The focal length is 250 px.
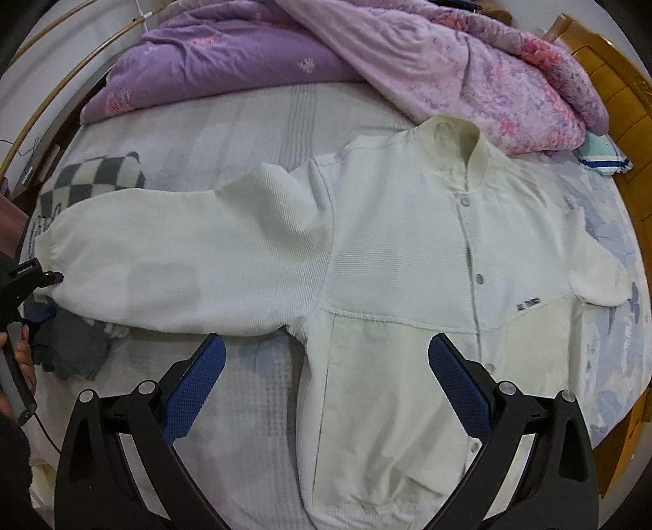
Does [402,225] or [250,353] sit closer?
[250,353]

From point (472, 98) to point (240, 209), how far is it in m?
0.50

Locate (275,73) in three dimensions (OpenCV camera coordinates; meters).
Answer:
(-0.107, -0.389, 0.397)

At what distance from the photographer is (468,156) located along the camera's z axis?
38.5 centimetres

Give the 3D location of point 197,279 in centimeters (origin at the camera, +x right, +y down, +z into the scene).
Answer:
(-16.2, 1.9, 28.2)

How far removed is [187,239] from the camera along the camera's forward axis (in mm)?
295

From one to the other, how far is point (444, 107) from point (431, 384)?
0.48 metres

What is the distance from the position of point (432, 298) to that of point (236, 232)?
26.3 cm

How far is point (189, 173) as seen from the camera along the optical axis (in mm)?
344

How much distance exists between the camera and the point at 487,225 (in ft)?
1.11

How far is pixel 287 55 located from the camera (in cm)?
37.7

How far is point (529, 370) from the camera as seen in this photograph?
25.1cm

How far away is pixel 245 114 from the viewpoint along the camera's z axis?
393 mm

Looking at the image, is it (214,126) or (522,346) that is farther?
(214,126)

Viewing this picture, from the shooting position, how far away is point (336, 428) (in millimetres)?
238

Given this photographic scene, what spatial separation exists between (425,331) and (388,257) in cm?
10.4

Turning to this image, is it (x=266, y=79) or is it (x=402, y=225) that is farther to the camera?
(x=266, y=79)

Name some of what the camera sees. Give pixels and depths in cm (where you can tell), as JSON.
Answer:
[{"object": "purple quilt", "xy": [228, 57]}, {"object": "bed", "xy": [253, 135], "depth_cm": 37.5}]
